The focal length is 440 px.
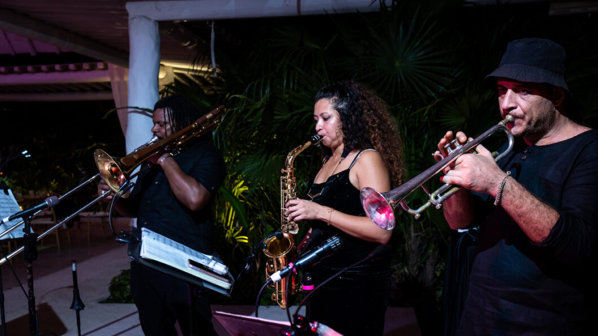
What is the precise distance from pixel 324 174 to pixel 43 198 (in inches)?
319

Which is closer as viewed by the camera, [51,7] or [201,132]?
[201,132]

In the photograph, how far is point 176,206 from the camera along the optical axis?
7.86ft

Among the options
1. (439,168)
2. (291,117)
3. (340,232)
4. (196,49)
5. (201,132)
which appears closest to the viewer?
(439,168)

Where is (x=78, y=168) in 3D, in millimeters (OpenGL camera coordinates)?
(-5611, -7, -11148)

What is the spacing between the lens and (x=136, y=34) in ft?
15.5

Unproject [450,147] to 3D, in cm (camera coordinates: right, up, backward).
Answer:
(55, 7, -158)

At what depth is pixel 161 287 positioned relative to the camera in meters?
2.32

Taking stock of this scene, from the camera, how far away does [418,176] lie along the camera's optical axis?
5.08 ft

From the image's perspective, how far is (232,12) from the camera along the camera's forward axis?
15.6 feet

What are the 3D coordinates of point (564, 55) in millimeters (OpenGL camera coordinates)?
(933, 395, -1538)

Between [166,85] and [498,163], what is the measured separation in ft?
12.8

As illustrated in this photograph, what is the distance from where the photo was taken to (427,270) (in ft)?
15.2

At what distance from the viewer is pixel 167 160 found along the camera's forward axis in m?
2.29

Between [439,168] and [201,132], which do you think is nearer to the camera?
[439,168]

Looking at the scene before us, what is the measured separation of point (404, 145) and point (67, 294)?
175 inches

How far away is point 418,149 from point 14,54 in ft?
26.2

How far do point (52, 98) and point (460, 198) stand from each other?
1108 cm

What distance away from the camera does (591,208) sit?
1364 mm

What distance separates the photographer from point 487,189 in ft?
4.44

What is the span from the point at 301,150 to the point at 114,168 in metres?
1.09

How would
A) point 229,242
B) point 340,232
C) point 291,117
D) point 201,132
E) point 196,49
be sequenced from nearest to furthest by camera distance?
point 340,232
point 201,132
point 291,117
point 229,242
point 196,49

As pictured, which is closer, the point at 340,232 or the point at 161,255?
the point at 161,255
